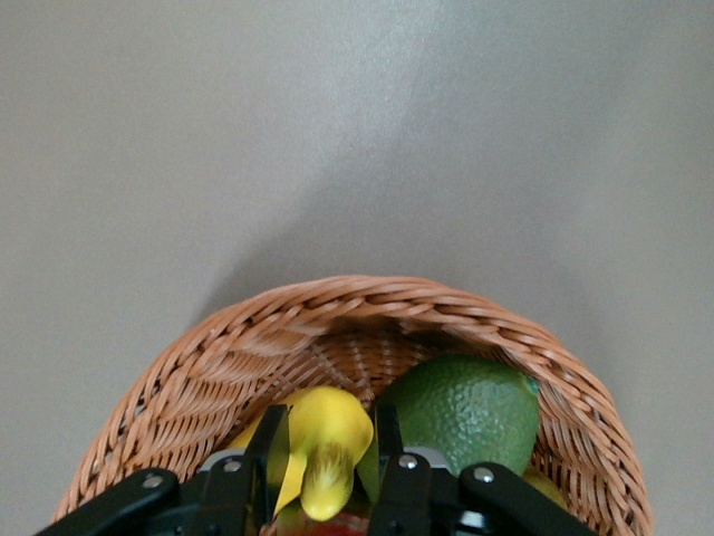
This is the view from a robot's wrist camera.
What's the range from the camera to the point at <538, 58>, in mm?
224 millimetres

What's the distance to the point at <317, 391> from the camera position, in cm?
17.5 centimetres

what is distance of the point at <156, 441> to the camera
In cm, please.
19.1 centimetres

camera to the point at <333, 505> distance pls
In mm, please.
145 millimetres

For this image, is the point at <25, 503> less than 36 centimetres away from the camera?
Yep

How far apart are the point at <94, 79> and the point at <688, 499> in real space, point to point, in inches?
16.1 inches

